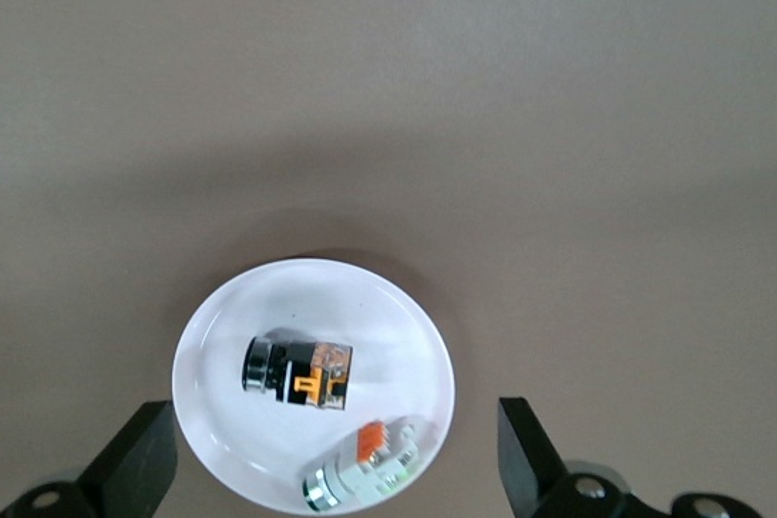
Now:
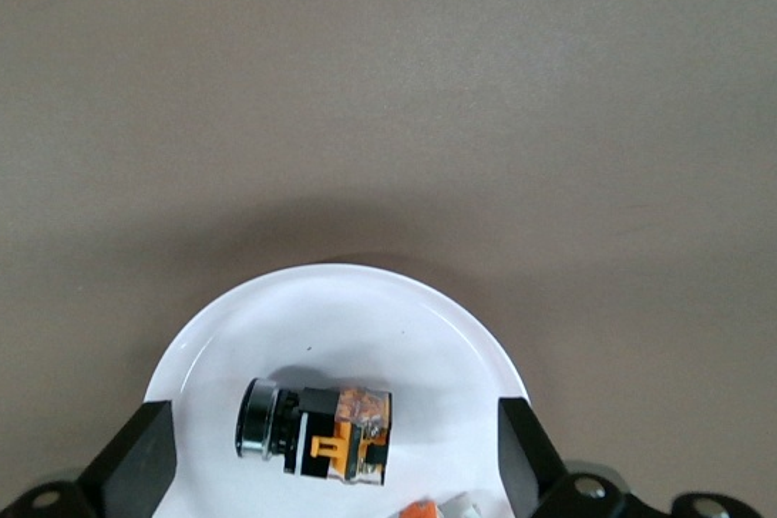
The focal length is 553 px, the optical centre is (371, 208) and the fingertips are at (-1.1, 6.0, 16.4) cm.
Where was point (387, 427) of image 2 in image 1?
[347, 371]
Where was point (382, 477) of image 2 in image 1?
[343, 404]
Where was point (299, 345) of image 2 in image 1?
[287, 312]
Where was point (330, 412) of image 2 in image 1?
[308, 361]
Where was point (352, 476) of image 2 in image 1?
[322, 403]
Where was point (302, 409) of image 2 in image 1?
[288, 358]
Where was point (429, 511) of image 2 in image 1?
[378, 429]
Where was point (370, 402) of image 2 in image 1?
[336, 353]
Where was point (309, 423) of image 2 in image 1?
[293, 368]
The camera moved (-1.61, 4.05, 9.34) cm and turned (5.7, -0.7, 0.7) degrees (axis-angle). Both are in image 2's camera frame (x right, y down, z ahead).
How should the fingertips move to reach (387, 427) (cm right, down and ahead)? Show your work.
Same point in image 1: (347, 371)
Lens distortion: small
Without the rotation = (347, 371) rotated by (-5.7, 0.7, -0.7) degrees = (355, 433)
Parallax in x = 355 - 387 = -32 px
Pixels from centre = 355 - 371 = -16 px
Depth = (focal length * move right - pixels from centre * move ahead) / parallax = (553 * (-1.61) - (-16) * 9.34) / (-32) = (-890.33 - (-149.44)) / (-32) = -740.89 / (-32) = 23.2 cm
Right of the camera = (x - centre x) * depth / focal length = (387 - 371) * 23.2 / 553 = 0.7 cm
Down from the camera = (y - centre y) * depth / focal length = (427 - 208) * 23.2 / 553 = 9.2 cm
From the fingertips = (right, down, depth) - fingertips = (0.7, 9.2, 23.2) - (-1.1, 6.0, 16.4) = (1.8, 3.2, 6.8) cm
Between the fingers? no
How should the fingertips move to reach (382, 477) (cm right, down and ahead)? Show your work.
Same point in image 1: (343, 404)
Lens distortion: small
Without the rotation = (343, 404) rotated by (-5.7, 0.7, -0.7) degrees = (352, 469)
Parallax in x = 352 - 382 = -30 px
Pixels from centre = 352 - 371 = -19 px
Depth = (focal length * move right - pixels from centre * move ahead) / parallax = (553 * (-1.61) - (-19) * 9.34) / (-30) = (-890.33 - (-177.46)) / (-30) = -712.87 / (-30) = 23.8 cm
Right of the camera = (x - centre x) * depth / focal length = (382 - 371) * 23.8 / 553 = 0.5 cm
Down from the camera = (y - centre y) * depth / focal length = (477 - 208) * 23.8 / 553 = 11.6 cm
From the fingertips = (right, down, depth) - fingertips = (0.5, 11.6, 23.8) - (-1.1, 6.0, 16.4) = (1.6, 5.6, 7.4) cm
Between the fingers? no
